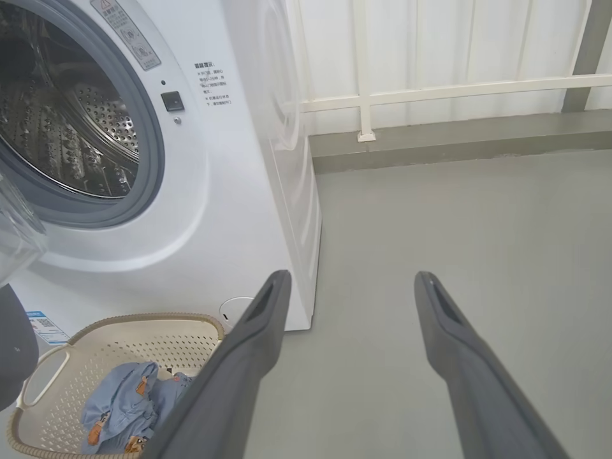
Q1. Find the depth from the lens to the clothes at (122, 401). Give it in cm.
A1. It's about 44.5 centimeters away.

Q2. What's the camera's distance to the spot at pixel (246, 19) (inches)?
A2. It's about 14.1 inches away.

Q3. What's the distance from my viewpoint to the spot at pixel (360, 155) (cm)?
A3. About 108.6 centimeters from the camera.

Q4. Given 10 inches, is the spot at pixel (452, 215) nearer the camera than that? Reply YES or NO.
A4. NO

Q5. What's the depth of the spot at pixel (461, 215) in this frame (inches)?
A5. Close to 31.7 inches.

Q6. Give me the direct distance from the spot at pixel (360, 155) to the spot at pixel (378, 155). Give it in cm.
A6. Looks like 6.5 centimeters.

